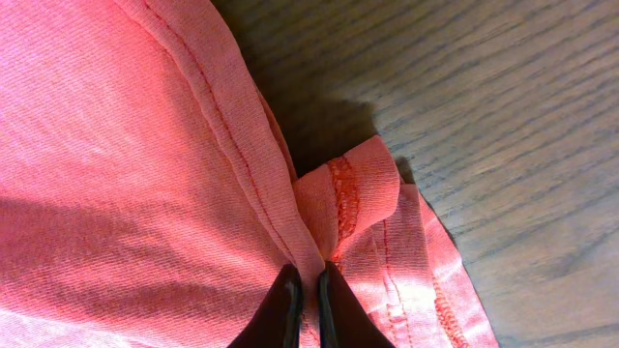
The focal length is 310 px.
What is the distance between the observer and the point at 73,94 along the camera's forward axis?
0.09 m

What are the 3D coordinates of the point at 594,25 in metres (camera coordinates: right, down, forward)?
(0.080, -0.041, 0.086)

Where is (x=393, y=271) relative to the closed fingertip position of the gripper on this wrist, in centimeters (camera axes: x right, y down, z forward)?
(3.0, -0.1, 1.2)

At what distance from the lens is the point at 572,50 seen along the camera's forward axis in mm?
89

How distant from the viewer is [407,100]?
94 mm

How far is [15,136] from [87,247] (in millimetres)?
41

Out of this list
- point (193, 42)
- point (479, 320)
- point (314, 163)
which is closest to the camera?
point (193, 42)

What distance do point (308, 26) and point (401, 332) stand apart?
0.12 m

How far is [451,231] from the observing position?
113mm

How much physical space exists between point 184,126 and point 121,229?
0.144ft

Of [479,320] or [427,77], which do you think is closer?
[427,77]

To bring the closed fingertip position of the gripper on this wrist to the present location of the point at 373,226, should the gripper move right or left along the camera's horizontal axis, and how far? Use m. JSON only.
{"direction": "right", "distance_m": 0.023}

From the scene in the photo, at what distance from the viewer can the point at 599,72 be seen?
0.09 m

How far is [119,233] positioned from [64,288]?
0.03 meters

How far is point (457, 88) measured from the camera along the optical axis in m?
0.09

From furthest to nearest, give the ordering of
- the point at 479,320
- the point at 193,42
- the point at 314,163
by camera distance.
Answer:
1. the point at 479,320
2. the point at 314,163
3. the point at 193,42

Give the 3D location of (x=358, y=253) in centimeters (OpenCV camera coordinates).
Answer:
(1.7, 2.7, 10.5)

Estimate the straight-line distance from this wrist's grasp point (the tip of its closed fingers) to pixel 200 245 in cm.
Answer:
3.9

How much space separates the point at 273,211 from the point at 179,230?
3.6cm

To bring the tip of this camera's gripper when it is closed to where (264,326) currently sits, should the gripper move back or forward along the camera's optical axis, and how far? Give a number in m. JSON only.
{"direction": "back", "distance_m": 0.035}

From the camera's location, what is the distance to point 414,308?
11.6 cm

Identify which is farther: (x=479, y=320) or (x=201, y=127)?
(x=479, y=320)

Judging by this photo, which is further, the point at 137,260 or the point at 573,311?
the point at 573,311

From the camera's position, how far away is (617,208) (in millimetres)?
109

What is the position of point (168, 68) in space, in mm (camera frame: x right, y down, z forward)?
(-39, -29, 88)

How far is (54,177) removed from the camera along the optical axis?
10.2cm

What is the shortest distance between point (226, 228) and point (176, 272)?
2.5 cm
